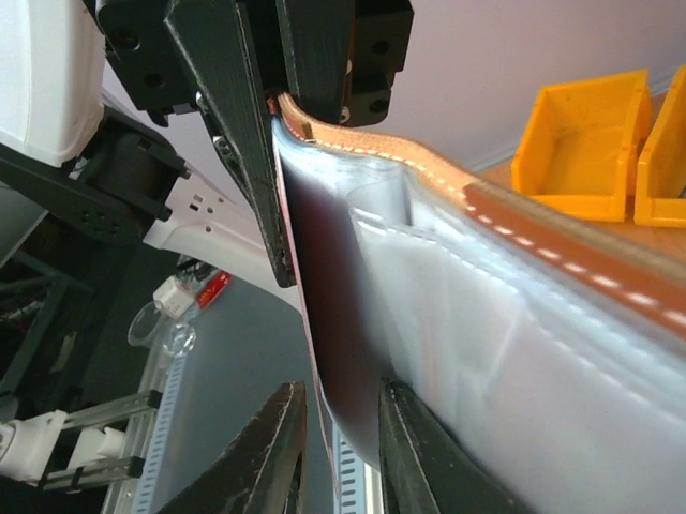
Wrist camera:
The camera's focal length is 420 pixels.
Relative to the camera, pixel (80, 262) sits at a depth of 3591 millimeters.
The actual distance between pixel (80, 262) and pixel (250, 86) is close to 4120 millimeters.
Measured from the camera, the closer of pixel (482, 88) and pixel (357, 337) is pixel (357, 337).
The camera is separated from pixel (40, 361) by 2980 millimeters.
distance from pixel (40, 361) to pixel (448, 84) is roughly 3455 millimeters
